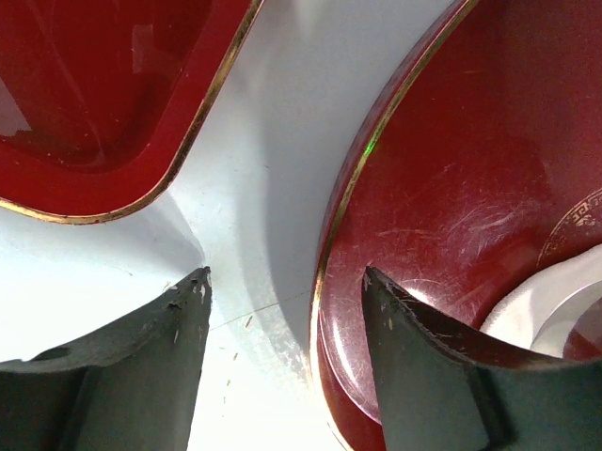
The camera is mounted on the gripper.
From the lens, point (429,36) is about 5.1 in away.
From the viewpoint of this photo, point (55,252) is 5.2 in away.
Between point (308,385) and point (286,33), the one more in the foreground is point (286,33).
The camera's distance to point (178,267) comes out to 5.7 in.
